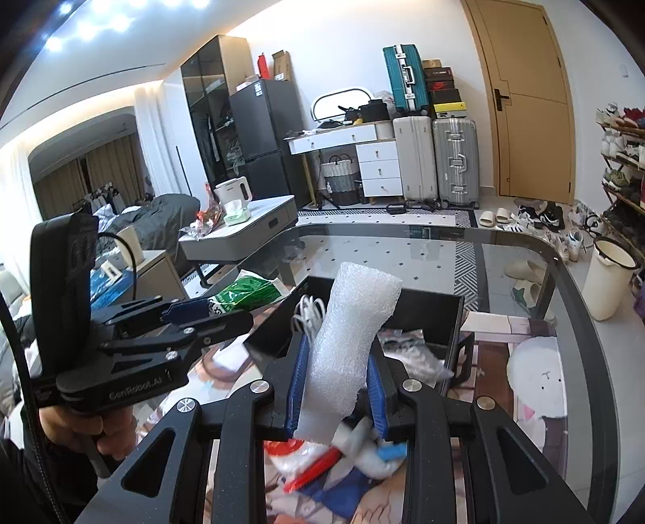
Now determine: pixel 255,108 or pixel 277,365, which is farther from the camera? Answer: Looks like pixel 255,108.
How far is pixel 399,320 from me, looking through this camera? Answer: Maybe 25.9 cm.
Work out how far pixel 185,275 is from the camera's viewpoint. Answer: Approximately 172.8 cm.
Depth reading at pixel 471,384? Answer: It's roughly 20.4 cm from the lens.
